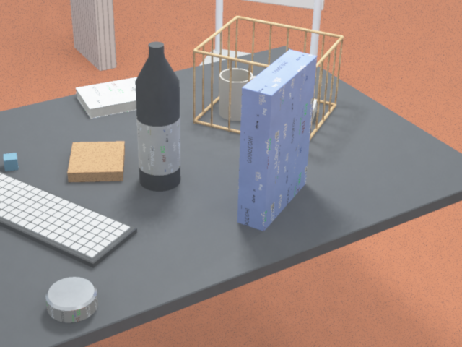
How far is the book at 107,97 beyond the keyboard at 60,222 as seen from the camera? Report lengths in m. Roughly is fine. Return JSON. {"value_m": 0.4}
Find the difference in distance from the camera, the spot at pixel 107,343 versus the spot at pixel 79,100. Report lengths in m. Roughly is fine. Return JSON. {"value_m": 0.4}
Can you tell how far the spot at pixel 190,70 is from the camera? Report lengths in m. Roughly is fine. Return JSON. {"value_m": 2.2}
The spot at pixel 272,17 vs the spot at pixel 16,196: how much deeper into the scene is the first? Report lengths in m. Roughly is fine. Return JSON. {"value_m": 3.1}
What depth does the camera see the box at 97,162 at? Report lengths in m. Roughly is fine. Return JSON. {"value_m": 1.7}
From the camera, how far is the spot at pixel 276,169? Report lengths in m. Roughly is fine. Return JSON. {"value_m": 1.5}
